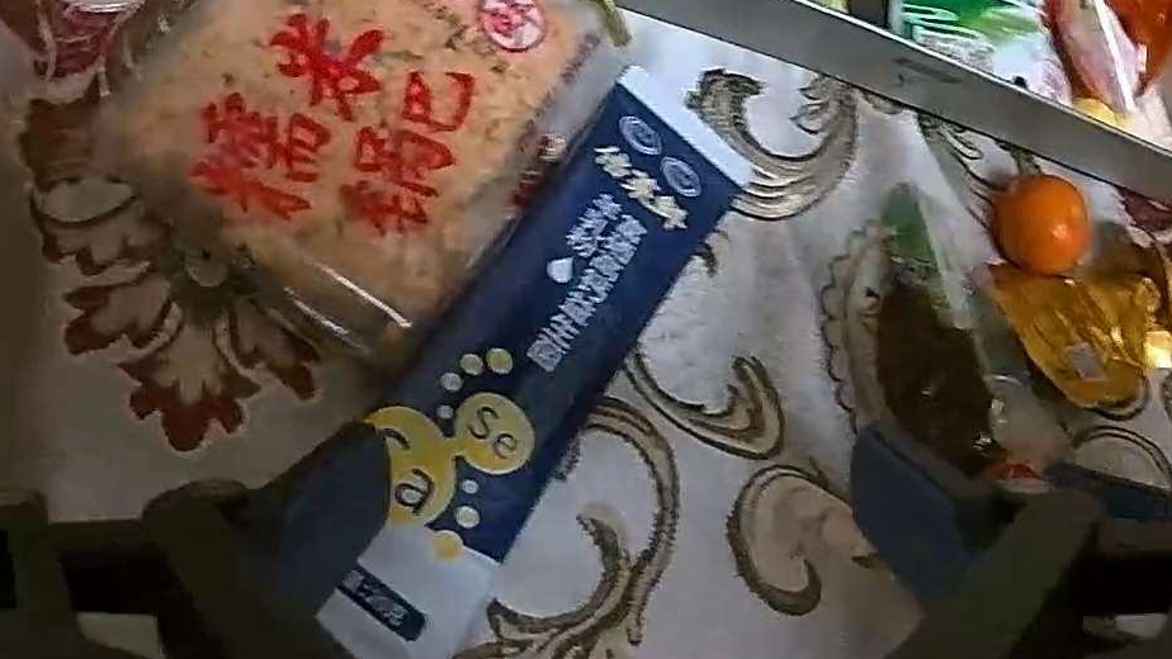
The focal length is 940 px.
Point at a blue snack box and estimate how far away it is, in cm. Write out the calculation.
Pixel: (500, 388)
Edges: (433, 331), (581, 421)
Size in pixels = sqrt((581 - 433)^2 + (421 - 331)^2) = 173 px
Real size ≈ 3.4 cm
Distance = focal length * real size / size in pixels = 940 * 3.4 / 173 = 18.5 cm
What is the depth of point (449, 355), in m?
0.176
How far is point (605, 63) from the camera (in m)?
0.225
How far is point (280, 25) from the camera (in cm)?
18.0
